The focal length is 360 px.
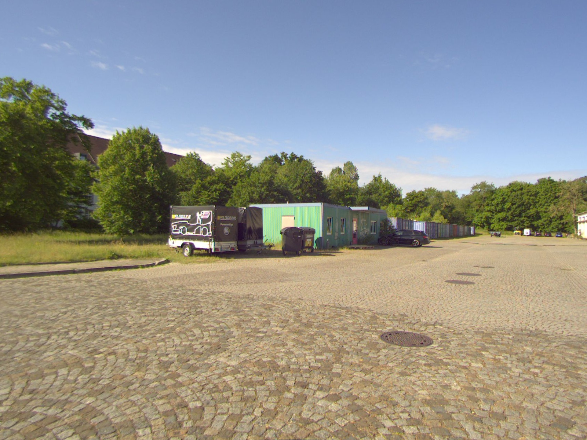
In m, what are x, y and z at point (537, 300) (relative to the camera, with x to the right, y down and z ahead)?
(5.22, 1.65, 7.65)

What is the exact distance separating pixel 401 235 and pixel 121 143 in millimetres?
31488

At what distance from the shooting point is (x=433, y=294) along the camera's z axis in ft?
26.9

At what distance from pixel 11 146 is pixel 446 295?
2872cm

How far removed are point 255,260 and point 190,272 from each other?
3756 mm

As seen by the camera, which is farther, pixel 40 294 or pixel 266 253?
pixel 266 253

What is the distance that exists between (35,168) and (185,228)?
1991 centimetres

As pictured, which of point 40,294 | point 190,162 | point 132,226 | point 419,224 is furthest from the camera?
point 190,162

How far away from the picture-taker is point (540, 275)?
1174 centimetres

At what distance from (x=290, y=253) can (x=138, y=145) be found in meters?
31.1

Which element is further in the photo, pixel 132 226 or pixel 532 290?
pixel 132 226

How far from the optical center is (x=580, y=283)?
10523 millimetres

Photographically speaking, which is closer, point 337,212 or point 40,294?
point 40,294

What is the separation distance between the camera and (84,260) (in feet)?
44.5

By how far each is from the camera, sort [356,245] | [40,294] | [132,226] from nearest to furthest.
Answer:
[40,294], [356,245], [132,226]

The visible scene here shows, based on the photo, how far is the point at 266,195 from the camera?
51.2 meters

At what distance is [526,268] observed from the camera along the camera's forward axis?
532 inches

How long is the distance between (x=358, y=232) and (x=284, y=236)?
528 inches

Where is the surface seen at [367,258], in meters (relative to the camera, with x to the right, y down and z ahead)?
(3.49, 1.76, 17.07)

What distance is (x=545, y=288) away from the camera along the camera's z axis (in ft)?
30.6

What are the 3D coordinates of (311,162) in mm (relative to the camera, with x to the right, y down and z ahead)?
(3173, -9854, 64408)

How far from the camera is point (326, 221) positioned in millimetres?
25662

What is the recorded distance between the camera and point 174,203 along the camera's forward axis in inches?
1718
